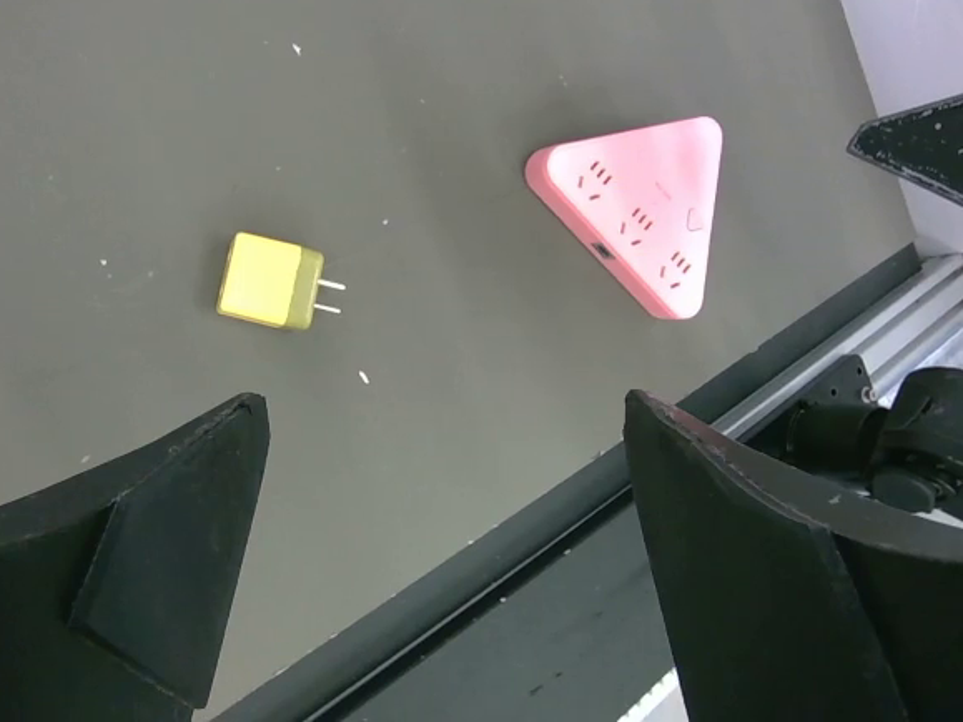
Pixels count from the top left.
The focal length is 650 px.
Q1. On which side, left or right, of the fingers is the yellow charger plug at x=273, y=281?
A1. Left.

Q2. Along the approach axis only, how far from the fingertips to the yellow charger plug at x=273, y=281, in mm?
A2. 139 millimetres.

